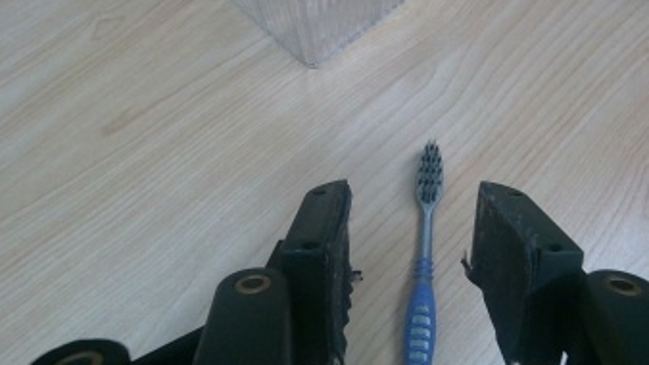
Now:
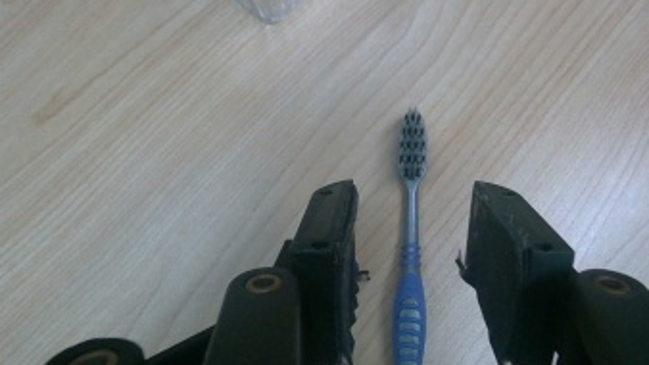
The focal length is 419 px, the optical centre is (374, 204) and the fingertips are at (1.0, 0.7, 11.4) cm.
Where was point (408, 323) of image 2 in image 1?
[419, 328]
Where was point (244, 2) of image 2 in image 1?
[293, 50]
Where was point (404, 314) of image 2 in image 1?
[415, 320]
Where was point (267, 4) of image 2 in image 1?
[314, 51]
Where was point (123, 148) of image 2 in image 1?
[175, 160]
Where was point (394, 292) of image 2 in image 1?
[407, 302]
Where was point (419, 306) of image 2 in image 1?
[430, 313]
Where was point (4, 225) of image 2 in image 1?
[60, 218]
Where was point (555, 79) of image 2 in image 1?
[556, 129]
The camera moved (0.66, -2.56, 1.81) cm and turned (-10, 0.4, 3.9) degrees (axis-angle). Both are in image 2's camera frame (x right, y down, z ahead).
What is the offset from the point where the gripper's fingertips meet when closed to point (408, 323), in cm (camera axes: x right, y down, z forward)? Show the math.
Match in image 1: (419, 328)
Lens distortion: small
Without the rotation = (419, 328) rotated by (10, -0.4, -3.9) degrees = (420, 249)
Parallax in y = 249 − 323 = -74 px
Pixels from centre = 249 − 204 = 45 px
Depth = (focal length × move down − pixels from centre × move ahead) ÷ parallax = (419 × (-2.56) − 45 × 1.81) ÷ (-74) = (-1072.64 − 81.45) ÷ (-74) = -1154.09 ÷ (-74) = 15.6 cm
Right of the camera = (x − centre x) × depth ÷ focal length = (408 − 374) × 15.6 ÷ 419 = 1.3 cm
Down from the camera = (y − centre y) × depth ÷ focal length = (323 − 204) × 15.6 ÷ 419 = 4.4 cm
Offset = (right, down, depth) − fingertips = (1.3, 4.4, 15.6) − (1.0, 0.7, 11.4) = (0.3, 3.7, 4.2) cm
Would closing now pinch that exact spot? no
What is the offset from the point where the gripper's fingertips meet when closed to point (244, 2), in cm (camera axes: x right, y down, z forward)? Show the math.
Match in image 1: (293, 50)
Lens distortion: small
Without the rotation = (293, 50) rotated by (10, -0.4, -3.9) degrees = (269, -33)
Parallax in y = -33 − 2 = -35 px
Pixels from centre = -33 − 204 = -237 px
Depth = (focal length × move down − pixels from centre × move ahead) ÷ parallax = (419 × (-2.56) − (-237) × 1.81) ÷ (-35) = (-1072.64 − (-428.97)) ÷ (-35) = -643.67 ÷ (-35) = 18.4 cm
Right of the camera = (x − centre x) × depth ÷ focal length = (244 − 374) × 18.4 ÷ 419 = -5.7 cm
Down from the camera = (y − centre y) × depth ÷ focal length = (2 − 204) × 18.4 ÷ 419 = -8.9 cm
Offset = (right, down, depth) − fingertips = (-5.7, -8.9, 18.4) − (1.0, 0.7, 11.4) = (-6.7, -9.6, 7.0) cm
Would closing now pinch that exact spot? no
